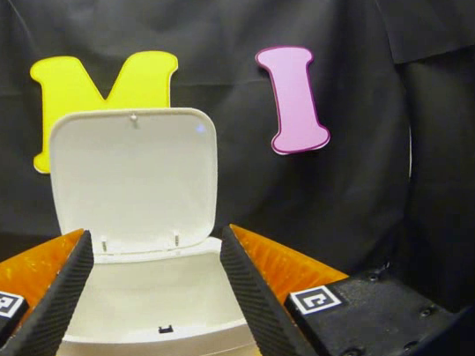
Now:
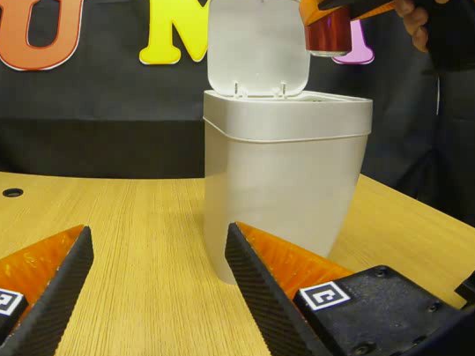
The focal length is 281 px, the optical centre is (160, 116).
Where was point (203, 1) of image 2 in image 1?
[105, 92]
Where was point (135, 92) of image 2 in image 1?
[30, 203]
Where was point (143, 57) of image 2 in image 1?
[37, 164]
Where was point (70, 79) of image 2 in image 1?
out of view
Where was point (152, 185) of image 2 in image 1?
hidden
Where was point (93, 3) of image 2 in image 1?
out of view
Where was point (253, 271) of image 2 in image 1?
on the gripper
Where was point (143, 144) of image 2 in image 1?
hidden
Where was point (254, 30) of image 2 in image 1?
[119, 168]
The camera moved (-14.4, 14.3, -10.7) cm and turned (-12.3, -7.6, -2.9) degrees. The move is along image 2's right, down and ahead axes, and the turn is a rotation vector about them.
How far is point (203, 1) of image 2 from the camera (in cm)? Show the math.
In image 1: (105, 92)
Lens distortion: too large to triangulate
Depth by eye: about 68.8 cm
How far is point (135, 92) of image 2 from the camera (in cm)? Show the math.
In image 1: (30, 203)
Lens distortion: too large to triangulate
Depth by eye: about 70.2 cm
